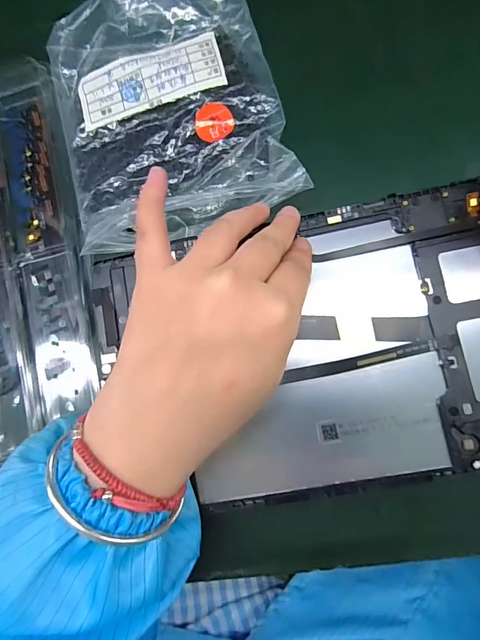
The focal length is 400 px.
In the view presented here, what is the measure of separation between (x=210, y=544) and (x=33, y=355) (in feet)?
0.52

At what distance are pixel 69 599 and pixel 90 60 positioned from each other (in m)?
0.31

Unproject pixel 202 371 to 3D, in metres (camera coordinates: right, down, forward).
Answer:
(-0.014, 0.020, 0.154)

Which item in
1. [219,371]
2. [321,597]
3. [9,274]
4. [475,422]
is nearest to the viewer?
[219,371]

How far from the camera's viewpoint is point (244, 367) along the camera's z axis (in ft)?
0.52

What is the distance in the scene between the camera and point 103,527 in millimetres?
153

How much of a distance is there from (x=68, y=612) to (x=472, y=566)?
0.36 m

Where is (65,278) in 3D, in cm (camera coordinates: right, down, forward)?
(-11.4, -2.7, 26.1)

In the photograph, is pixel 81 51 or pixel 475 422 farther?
pixel 81 51

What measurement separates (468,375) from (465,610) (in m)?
0.27

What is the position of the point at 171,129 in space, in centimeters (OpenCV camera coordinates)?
(-4.5, -12.4, 26.2)

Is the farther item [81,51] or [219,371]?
[81,51]

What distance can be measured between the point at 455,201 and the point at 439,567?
1.064 ft

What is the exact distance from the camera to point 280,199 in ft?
0.77

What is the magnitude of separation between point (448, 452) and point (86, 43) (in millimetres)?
333

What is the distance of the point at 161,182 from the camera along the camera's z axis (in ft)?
0.58

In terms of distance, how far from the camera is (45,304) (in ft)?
0.85

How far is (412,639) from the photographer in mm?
330

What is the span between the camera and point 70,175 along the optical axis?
0.878ft

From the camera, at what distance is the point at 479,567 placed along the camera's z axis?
1.202ft

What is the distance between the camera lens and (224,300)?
0.15m

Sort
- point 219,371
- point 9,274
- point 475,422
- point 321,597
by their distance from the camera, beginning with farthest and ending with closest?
point 321,597, point 9,274, point 475,422, point 219,371

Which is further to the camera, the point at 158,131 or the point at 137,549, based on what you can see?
the point at 158,131
